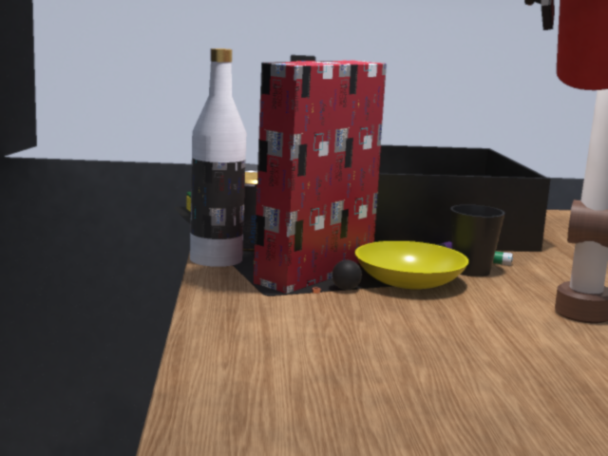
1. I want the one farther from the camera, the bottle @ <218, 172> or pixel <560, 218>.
Pixel <560, 218>
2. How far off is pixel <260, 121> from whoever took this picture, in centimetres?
109.0 cm
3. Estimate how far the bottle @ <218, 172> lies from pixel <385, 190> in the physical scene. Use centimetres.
28.3 cm
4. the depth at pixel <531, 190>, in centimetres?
134.7 cm
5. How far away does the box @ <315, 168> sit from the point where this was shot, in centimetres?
110.6 cm
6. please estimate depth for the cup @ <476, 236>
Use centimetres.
120.2 cm
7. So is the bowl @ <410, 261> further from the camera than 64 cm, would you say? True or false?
True
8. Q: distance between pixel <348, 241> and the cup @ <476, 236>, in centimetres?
18.1 cm
